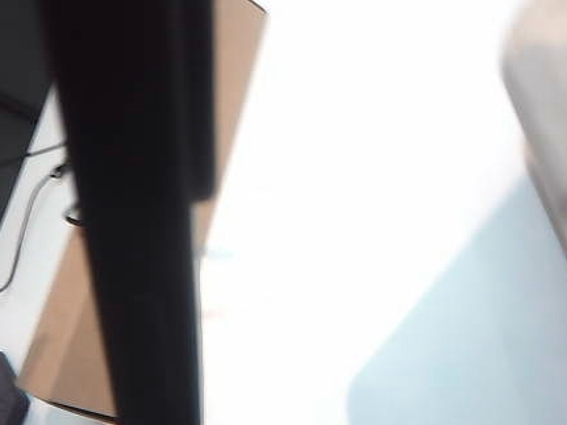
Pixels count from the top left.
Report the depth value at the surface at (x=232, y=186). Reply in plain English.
From the viewpoint of this photo, the surface at (x=232, y=186) is 386 mm away.
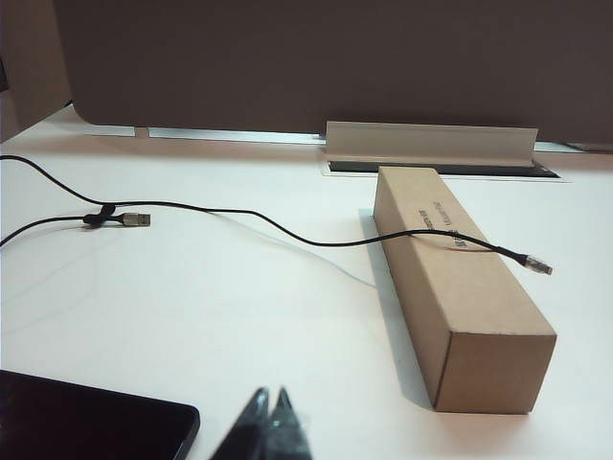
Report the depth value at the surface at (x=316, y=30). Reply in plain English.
From the viewpoint of this photo, the surface at (x=316, y=30) is 687 mm away.
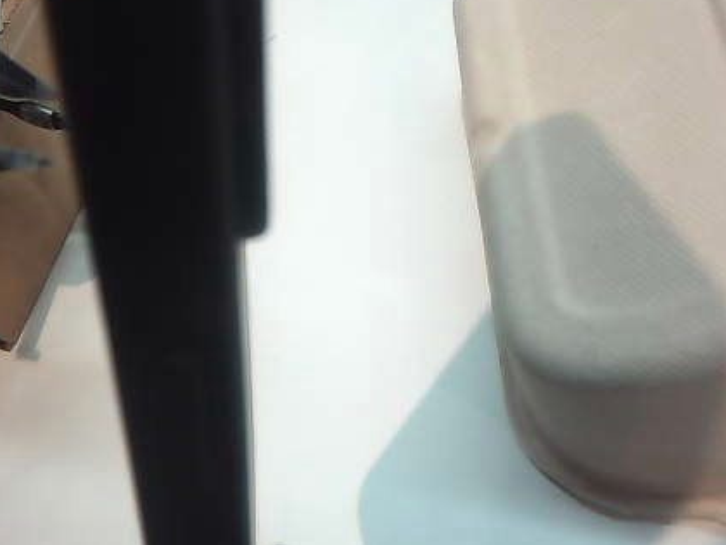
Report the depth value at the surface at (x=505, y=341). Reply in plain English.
From the viewpoint of this photo, the surface at (x=505, y=341) is 193 mm away.
